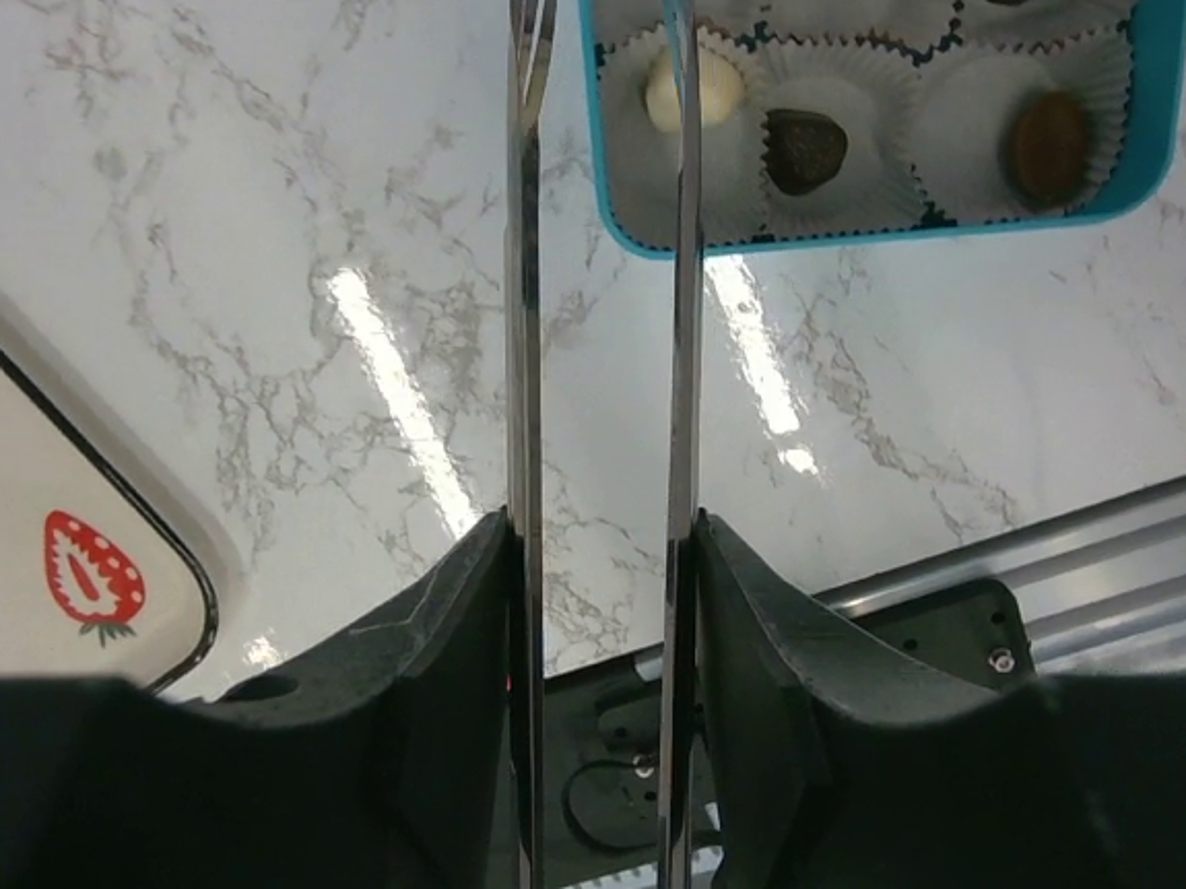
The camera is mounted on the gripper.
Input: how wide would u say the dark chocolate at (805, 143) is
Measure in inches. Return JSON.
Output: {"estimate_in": 1.2}
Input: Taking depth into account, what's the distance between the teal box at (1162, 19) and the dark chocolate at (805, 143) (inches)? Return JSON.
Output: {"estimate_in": 4.5}
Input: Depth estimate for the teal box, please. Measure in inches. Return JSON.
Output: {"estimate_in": 10.0}
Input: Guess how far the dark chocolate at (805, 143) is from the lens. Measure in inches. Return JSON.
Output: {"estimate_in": 11.5}
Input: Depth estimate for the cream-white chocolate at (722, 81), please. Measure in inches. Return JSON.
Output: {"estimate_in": 10.9}
